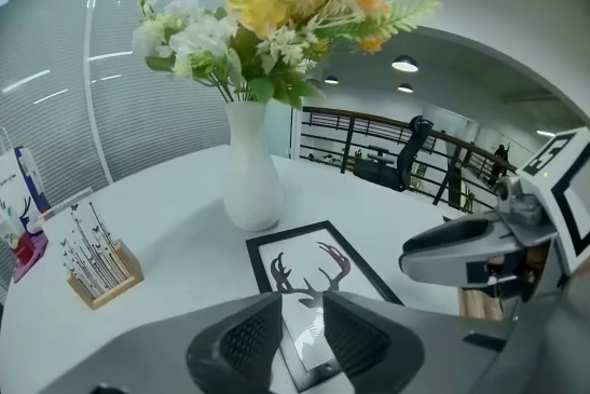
Prompt: Planning a pinch grasp: is the white vase at (254, 175) narrower than the 4.5 inches finger gap? (Y/N)
Response: Y

Prompt: Where along the depth axis is the white vase at (254, 175), counting from the camera?
Response: About 8.7 inches

